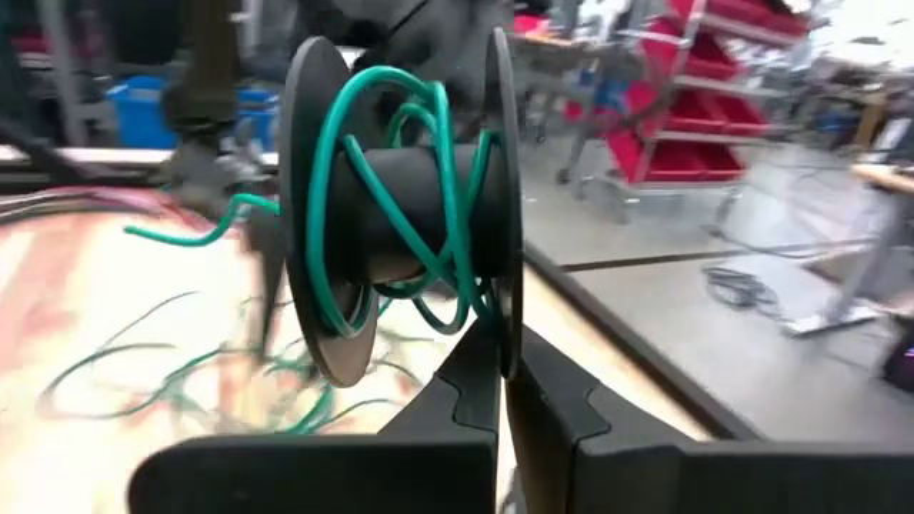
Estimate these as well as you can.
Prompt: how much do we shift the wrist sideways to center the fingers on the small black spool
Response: Left: 3.2 centimeters

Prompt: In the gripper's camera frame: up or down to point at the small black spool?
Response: Up

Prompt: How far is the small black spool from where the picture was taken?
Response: Approximately 10.8 centimeters

